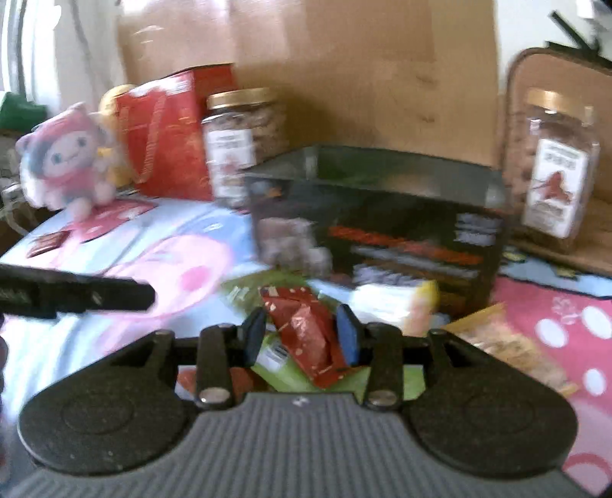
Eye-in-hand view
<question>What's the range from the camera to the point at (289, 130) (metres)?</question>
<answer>I'd estimate 0.421 metres.</answer>
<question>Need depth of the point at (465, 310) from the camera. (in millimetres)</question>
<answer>About 164 millimetres.</answer>
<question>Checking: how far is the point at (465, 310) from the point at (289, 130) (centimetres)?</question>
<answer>About 36.2 centimetres, straight-line.</answer>
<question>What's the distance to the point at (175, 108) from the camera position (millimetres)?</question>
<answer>The camera is 327 millimetres from the point at (175, 108).</answer>
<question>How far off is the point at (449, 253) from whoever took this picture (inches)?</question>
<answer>About 6.1 inches.</answer>
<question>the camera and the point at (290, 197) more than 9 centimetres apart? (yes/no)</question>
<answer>yes</answer>
